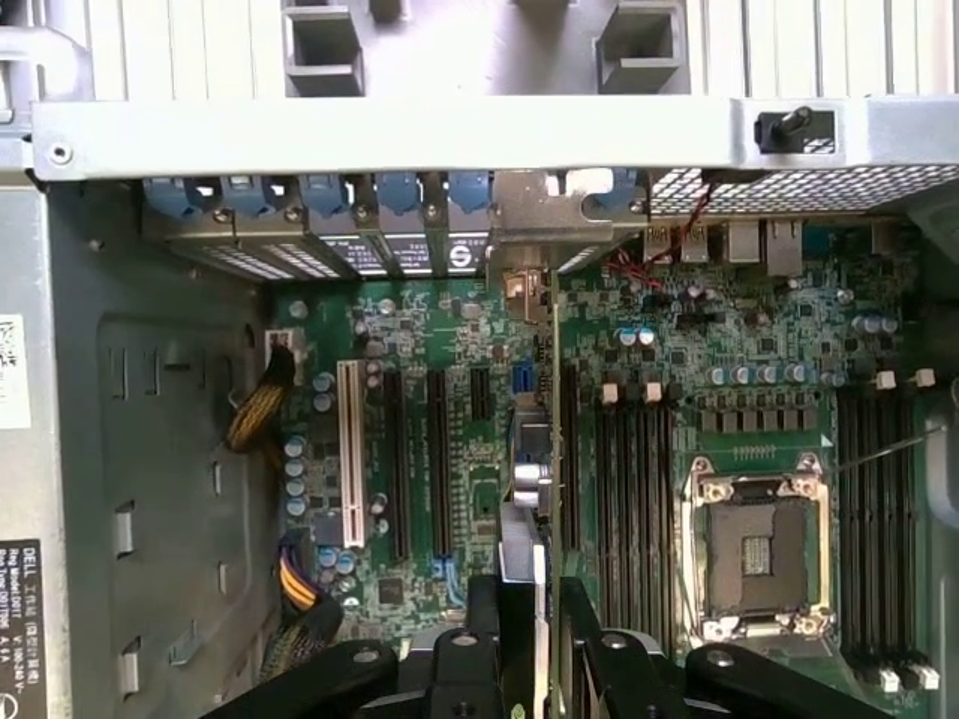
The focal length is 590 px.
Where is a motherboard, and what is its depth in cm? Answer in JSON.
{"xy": [730, 390], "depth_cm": 29.1}
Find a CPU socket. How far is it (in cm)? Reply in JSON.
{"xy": [754, 531], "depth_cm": 29.1}
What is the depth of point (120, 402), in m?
0.159
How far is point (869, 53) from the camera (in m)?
0.321
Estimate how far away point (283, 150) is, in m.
0.130
